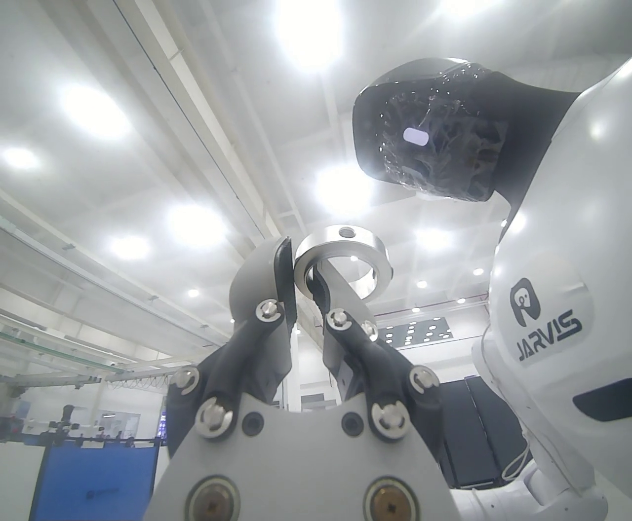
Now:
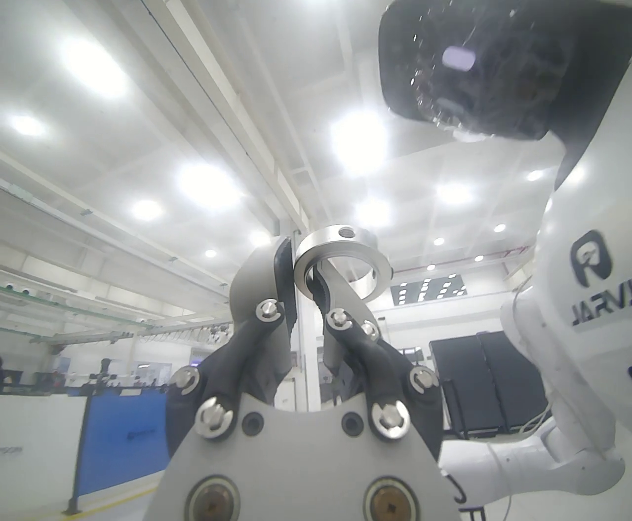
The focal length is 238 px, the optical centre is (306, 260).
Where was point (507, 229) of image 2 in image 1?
[485, 273]
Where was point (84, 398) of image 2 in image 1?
[42, 448]
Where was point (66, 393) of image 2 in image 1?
[23, 442]
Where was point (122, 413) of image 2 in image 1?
[82, 469]
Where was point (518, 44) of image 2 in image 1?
[462, 126]
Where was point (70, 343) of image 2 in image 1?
[32, 385]
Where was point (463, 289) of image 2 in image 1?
[448, 332]
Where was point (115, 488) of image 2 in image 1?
out of view
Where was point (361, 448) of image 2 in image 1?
on the gripper
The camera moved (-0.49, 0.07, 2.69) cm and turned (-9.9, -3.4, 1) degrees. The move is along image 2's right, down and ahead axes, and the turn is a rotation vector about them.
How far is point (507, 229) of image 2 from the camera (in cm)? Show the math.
Same point in image 1: (485, 273)
Lens distortion: too large to triangulate
Depth ≈ 586.6 cm
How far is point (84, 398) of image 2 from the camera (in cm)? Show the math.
Same point in image 1: (42, 448)
Lens distortion: too large to triangulate
Depth ≈ 236.2 cm
